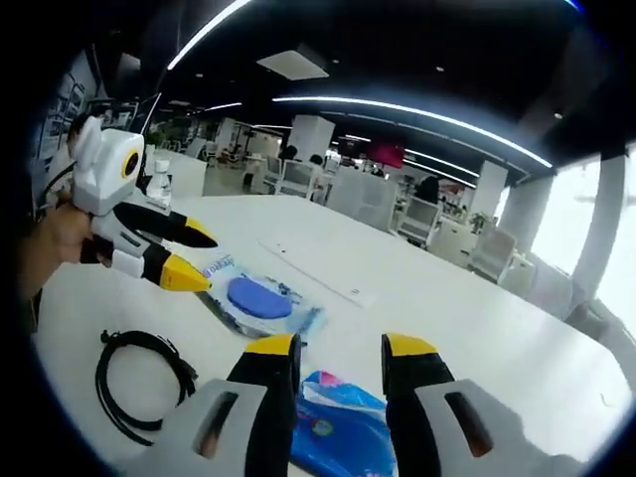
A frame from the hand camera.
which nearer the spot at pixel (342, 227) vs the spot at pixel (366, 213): spot at pixel (342, 227)
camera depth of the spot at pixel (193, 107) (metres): 3.87
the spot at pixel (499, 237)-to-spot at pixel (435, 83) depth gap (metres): 0.40
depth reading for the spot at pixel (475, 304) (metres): 0.50
